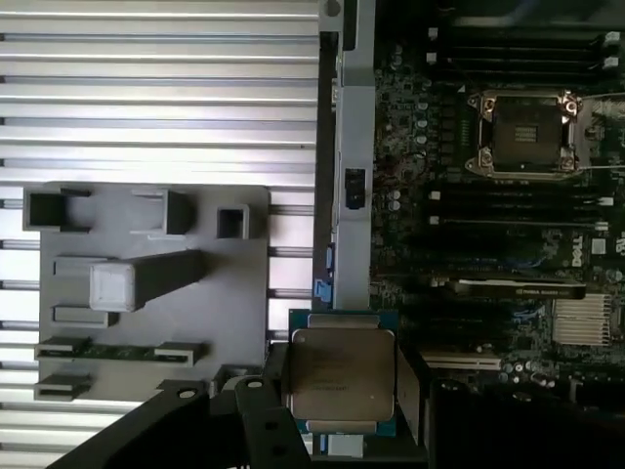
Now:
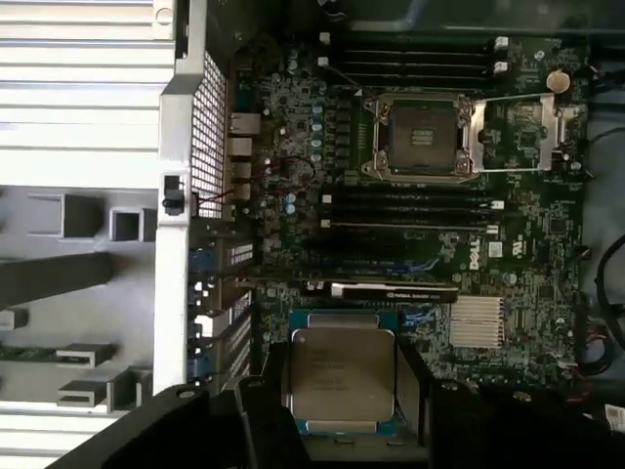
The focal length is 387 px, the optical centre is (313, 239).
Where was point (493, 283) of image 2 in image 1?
[596, 280]
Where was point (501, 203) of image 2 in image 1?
[610, 200]
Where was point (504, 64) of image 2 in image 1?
[615, 60]
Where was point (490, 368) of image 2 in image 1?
[593, 366]
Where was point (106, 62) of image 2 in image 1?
[199, 57]
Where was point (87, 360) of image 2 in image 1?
[185, 358]
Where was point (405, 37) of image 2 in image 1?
[509, 33]
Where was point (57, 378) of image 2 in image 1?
[152, 377]
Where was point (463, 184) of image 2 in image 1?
[566, 181]
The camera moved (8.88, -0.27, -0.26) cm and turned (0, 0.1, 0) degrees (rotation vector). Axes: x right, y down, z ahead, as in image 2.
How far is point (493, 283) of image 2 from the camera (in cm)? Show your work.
Same point in image 1: (596, 280)
Lens distortion: small
Corrected for the turn = (596, 280) rotated by (0, -0.1, 0) degrees = (595, 280)
Parallax in x = 595 − 493 = 102 px
Pixels from centre = 595 − 313 = 282 px
Depth = (focal length × move right − pixels from centre × move ahead) / parallax = (387 × 8.88 − 282 × (-0.26)) / 102 = (3436.56 − (-73.32)) / 102 = 3509.88 / 102 = 34.4 cm
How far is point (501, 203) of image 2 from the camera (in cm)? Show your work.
Same point in image 1: (610, 200)
Lens distortion: small
Corrected for the turn = (610, 200) rotated by (0, -0.1, 0) degrees = (609, 200)
Parallax in x = 609 − 501 = 108 px
Pixels from centre = 609 − 313 = 296 px
Depth = (focal length × move right − pixels from centre × move ahead) / parallax = (387 × 8.88 − 296 × (-0.26)) / 108 = (3436.56 − (-76.96)) / 108 = 3513.52 / 108 = 32.5 cm
